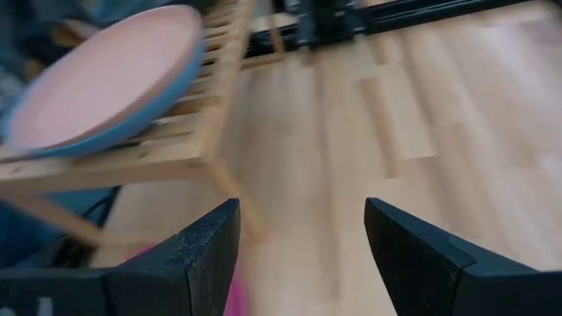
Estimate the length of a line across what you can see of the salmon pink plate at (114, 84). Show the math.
Actual span ≈ 18.2 cm
Edge pixels: (19, 152), (201, 24)
Span in the image = √((201 - 19)² + (152 - 24)²) = 223 px
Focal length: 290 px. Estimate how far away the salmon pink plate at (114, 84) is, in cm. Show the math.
Depth = focal length · actual span / span in the image = 290 · 18.2 / 223 = 23.7 cm
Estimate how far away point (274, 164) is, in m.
0.41
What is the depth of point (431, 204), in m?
0.32
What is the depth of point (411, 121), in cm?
39.6
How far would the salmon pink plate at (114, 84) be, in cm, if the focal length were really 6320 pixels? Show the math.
Depth = focal length · actual span / span in the image = 6320 · 18.2 / 223 = 515.8 cm
